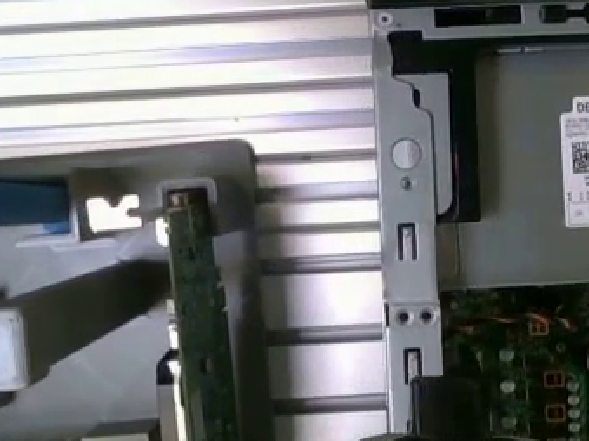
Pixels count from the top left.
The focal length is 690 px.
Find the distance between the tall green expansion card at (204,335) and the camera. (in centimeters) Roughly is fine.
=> 34 centimeters
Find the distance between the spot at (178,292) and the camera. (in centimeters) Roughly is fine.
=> 31 centimeters
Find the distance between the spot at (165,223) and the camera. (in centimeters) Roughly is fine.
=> 31 centimeters
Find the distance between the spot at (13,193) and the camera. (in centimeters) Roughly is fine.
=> 31 centimeters
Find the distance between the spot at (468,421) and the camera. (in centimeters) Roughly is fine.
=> 14 centimeters
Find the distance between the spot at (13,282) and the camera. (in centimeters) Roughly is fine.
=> 40 centimeters
